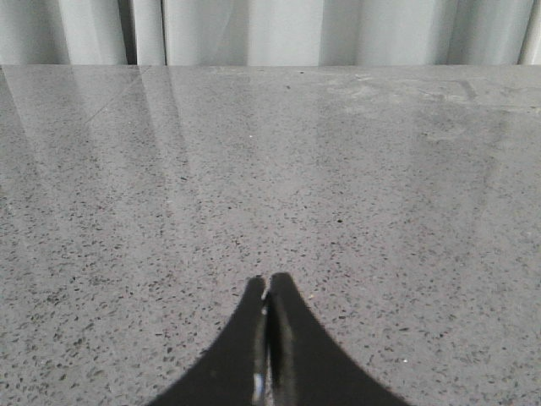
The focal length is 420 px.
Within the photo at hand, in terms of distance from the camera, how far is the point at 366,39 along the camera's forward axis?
2.021 ft

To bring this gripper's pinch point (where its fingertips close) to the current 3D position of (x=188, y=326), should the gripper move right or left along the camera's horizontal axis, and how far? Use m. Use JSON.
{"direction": "left", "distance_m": 0.040}

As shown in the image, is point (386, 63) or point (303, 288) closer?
point (303, 288)

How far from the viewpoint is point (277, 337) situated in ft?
0.293

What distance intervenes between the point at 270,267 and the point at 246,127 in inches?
8.43

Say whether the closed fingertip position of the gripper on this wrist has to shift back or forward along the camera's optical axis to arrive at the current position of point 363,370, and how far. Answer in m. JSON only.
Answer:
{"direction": "back", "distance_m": 0.046}

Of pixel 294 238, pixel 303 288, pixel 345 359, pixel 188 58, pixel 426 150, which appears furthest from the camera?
pixel 188 58

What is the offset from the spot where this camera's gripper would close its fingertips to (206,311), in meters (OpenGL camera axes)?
(-0.033, -0.026, -0.086)

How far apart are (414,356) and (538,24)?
0.597m

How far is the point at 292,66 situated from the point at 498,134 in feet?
1.051

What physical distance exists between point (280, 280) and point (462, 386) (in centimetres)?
10.9

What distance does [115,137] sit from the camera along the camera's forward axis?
1.286 feet

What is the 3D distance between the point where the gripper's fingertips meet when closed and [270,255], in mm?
123

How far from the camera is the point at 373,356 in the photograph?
180 millimetres

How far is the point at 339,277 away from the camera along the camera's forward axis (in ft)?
0.732

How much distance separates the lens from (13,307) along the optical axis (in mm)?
206

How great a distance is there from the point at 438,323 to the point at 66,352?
0.168 meters

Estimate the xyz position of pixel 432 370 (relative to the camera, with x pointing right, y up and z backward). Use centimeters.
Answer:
(6.8, -7.4, -17.4)

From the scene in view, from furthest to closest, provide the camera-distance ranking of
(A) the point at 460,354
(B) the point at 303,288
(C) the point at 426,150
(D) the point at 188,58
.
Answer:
(D) the point at 188,58
(C) the point at 426,150
(B) the point at 303,288
(A) the point at 460,354

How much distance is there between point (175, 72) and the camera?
1.946 feet

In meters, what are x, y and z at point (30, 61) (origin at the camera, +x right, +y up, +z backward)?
(-0.368, 0.204, -0.651)

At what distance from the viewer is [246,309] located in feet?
0.301

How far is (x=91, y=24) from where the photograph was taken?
0.607 metres

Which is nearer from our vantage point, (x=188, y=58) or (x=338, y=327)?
(x=338, y=327)

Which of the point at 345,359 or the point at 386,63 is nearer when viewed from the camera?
the point at 345,359

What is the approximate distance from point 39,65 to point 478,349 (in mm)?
670

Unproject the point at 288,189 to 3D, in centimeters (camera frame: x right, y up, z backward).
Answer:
(1.5, 0.2, -30.5)
